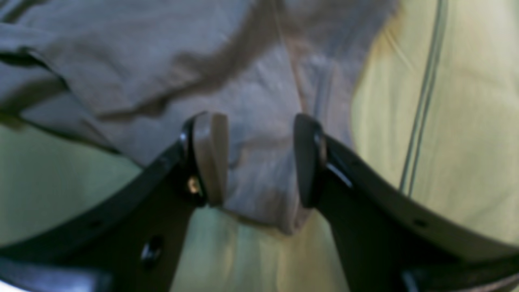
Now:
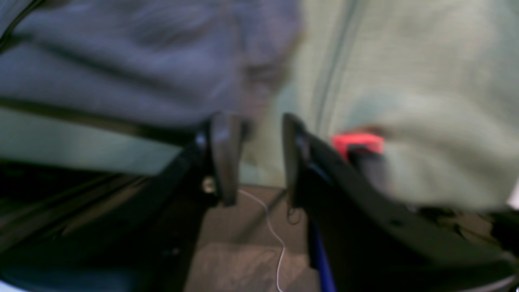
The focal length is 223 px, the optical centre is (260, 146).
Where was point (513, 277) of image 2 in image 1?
on the gripper
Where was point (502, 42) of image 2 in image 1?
out of view
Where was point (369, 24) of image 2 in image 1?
hidden
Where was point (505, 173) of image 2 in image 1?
out of view
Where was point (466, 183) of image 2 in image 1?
out of view
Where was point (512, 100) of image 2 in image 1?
out of view
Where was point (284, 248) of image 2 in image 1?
out of view
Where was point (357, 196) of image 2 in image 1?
on the gripper
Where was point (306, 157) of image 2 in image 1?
on the gripper
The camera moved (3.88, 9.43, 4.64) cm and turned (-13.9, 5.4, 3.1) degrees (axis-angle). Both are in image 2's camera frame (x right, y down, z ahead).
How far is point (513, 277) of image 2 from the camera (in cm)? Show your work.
In image 1: it moves with the camera, so can't triangulate
Depth by eye ≈ 4.0 cm
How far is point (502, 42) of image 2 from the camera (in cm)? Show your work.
In image 1: out of view, so can't triangulate
Depth by eye ≈ 14.8 cm
